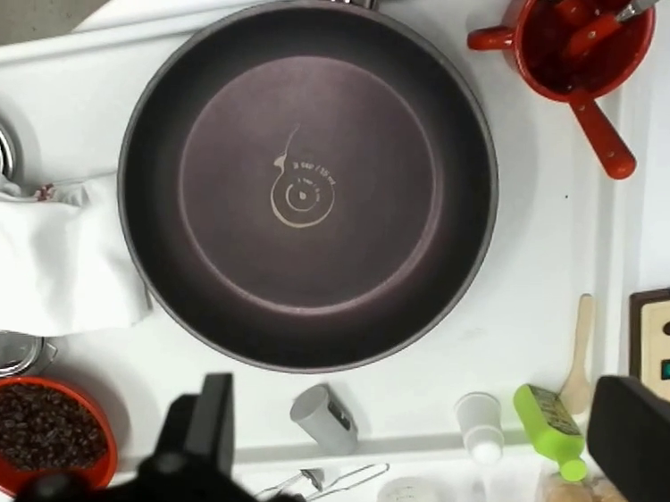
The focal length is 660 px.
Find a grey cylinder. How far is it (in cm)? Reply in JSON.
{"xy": [326, 420], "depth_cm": 64.3}
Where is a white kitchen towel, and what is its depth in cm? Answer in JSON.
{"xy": [62, 259], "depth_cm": 59.8}
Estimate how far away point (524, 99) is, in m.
0.540
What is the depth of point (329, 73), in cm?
54.4
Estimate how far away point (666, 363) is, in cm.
60.2
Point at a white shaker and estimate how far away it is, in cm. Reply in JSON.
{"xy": [478, 423], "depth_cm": 61.9}
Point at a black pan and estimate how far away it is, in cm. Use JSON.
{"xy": [306, 179], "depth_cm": 58.3}
